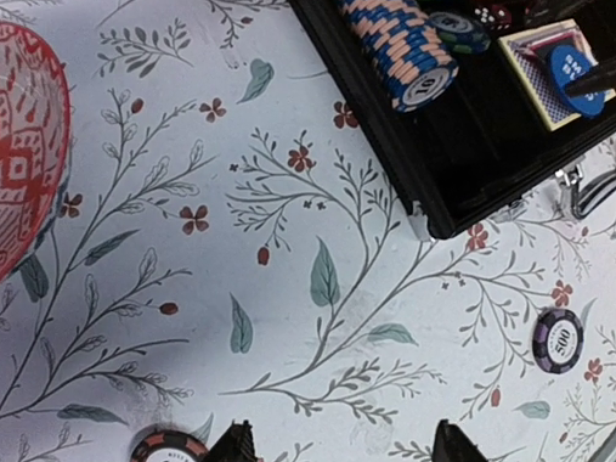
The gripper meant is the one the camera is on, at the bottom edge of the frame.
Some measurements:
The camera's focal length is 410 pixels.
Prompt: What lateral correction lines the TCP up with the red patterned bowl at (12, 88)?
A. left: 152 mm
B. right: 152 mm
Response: A. left: 152 mm

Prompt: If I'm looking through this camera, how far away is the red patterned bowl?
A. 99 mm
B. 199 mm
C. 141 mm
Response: C. 141 mm

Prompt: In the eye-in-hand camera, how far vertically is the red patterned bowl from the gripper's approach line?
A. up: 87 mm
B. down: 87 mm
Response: A. up: 87 mm

